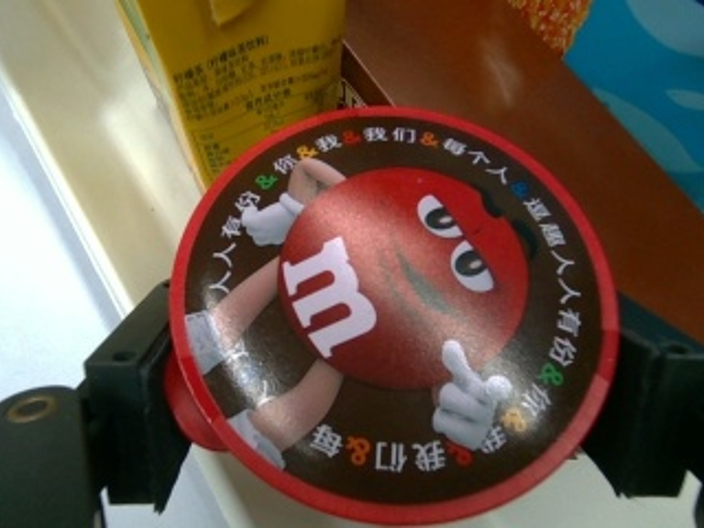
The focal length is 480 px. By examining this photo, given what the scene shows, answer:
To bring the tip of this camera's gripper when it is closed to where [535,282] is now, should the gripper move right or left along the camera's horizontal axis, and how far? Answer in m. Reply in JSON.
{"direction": "right", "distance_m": 0.023}

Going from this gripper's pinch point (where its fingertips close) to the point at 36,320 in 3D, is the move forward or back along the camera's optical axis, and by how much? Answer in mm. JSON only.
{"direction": "forward", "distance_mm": 35}

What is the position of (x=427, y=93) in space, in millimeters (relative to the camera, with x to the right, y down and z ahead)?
(19, -42, 119)

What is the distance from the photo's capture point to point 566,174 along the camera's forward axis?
11.6 cm

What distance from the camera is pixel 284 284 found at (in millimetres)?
70

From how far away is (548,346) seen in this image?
69 millimetres

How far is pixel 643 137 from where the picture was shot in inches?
4.91

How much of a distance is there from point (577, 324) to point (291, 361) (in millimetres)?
41

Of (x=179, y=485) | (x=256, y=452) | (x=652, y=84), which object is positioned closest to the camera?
(x=256, y=452)

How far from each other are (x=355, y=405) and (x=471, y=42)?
0.338 feet

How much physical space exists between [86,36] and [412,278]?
159 millimetres

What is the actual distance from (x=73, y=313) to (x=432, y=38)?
0.445ft

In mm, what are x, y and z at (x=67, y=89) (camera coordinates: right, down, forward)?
(-97, -59, 157)

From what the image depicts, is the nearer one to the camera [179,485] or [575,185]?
[575,185]

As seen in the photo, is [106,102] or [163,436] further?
[106,102]

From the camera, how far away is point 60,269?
0.15 metres

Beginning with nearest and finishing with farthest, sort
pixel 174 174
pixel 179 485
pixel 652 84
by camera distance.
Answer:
pixel 652 84, pixel 179 485, pixel 174 174

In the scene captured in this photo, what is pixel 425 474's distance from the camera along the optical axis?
6.2 centimetres

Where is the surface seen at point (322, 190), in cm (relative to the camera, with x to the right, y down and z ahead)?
(-0.5, -1.2, 7.6)

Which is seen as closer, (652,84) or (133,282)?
(652,84)

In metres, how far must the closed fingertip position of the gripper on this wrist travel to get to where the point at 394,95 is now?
0.05

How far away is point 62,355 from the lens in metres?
0.14

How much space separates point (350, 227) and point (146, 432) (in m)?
0.04

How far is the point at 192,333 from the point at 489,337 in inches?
1.66

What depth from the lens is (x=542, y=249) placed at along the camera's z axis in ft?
0.24

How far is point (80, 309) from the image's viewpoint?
151 millimetres

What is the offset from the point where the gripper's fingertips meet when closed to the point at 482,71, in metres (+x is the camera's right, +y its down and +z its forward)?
(0.029, -0.058, 0.011)
